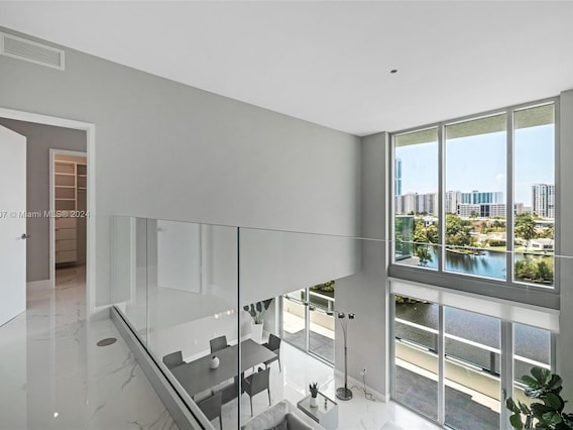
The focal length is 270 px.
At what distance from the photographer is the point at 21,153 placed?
2.90 m

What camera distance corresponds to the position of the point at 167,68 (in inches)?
106

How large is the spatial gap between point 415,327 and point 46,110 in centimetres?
517

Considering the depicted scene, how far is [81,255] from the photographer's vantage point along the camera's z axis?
5.05 m

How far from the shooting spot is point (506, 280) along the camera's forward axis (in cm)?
327

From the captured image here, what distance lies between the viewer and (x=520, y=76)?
9.47 feet

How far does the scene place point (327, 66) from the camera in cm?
269

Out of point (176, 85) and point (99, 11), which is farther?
point (176, 85)

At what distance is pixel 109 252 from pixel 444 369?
14.9ft

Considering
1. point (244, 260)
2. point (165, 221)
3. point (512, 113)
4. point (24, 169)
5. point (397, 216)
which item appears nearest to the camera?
point (244, 260)

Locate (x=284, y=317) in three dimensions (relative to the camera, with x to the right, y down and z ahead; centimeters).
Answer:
(-2, 104, 276)

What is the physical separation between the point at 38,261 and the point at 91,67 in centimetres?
311

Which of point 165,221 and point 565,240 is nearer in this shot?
point 165,221

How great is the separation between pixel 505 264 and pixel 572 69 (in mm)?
2131

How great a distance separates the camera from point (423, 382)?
420 centimetres

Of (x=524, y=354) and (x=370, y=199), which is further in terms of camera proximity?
(x=370, y=199)

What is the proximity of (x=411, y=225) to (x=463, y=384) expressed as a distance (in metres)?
2.42

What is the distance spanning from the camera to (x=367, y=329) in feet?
16.6

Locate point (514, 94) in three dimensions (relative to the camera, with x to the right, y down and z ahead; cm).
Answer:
(278, -147, 333)

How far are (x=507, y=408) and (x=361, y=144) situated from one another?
431 cm

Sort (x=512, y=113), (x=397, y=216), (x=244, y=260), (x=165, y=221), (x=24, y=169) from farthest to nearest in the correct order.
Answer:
(x=397, y=216), (x=512, y=113), (x=24, y=169), (x=165, y=221), (x=244, y=260)

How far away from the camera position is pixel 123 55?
245 centimetres

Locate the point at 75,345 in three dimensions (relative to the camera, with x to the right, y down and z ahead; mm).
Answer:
(-1601, 989, 2028)
